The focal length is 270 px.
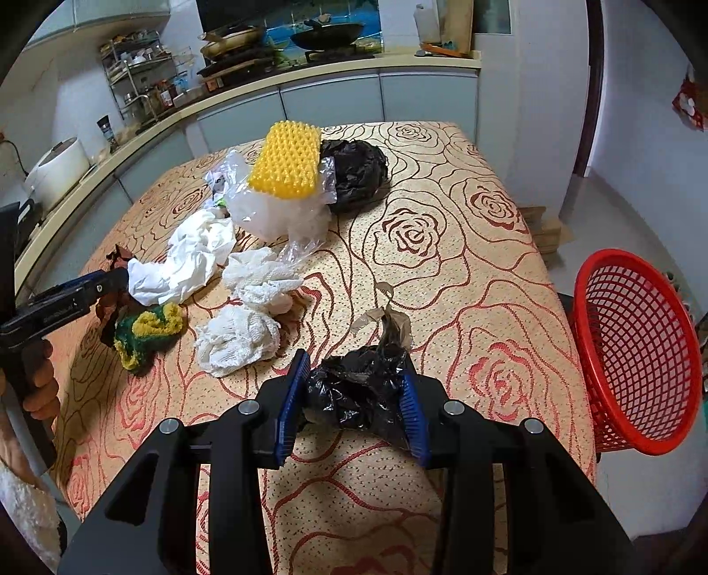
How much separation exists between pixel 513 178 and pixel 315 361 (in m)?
0.967

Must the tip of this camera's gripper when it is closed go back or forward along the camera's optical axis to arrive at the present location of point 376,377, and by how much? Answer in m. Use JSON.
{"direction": "back", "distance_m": 0.029}

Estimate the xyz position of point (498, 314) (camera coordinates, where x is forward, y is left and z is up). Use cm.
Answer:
(16.1, -9.6, -1.6)

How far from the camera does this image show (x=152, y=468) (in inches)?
1.87

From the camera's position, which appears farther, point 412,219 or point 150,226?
point 150,226

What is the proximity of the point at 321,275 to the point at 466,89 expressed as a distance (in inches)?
40.68

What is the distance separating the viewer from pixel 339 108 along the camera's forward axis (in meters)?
0.842

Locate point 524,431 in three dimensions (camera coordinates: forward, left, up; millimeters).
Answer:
(61, -51, -42)

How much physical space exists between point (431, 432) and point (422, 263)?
0.477 feet

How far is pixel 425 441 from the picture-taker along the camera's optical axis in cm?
6.5

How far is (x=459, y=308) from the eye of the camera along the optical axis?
6.62 inches

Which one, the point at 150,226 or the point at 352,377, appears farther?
the point at 150,226

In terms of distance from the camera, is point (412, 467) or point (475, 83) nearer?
point (412, 467)

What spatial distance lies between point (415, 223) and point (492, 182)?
0.124 meters

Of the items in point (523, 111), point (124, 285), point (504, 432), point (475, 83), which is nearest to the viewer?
point (504, 432)

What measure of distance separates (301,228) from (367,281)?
6.3 centimetres

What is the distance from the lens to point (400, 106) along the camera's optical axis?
2.733 ft

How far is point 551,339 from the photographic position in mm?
141

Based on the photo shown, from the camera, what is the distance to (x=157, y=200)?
0.387 meters

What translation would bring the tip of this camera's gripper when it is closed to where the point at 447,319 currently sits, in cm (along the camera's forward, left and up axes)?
(3.6, -5.9, 1.8)

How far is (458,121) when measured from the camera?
862mm

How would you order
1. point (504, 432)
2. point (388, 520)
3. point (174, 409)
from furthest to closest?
point (174, 409), point (388, 520), point (504, 432)

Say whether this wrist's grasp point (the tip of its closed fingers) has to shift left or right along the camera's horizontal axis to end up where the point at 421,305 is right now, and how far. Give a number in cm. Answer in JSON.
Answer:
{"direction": "right", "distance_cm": 4.5}

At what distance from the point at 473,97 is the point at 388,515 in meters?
1.174

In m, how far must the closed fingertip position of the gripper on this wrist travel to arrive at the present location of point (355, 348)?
0.033

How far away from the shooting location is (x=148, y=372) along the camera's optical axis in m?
0.167

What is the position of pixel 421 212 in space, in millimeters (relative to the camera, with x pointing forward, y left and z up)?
(236, -63, 71)
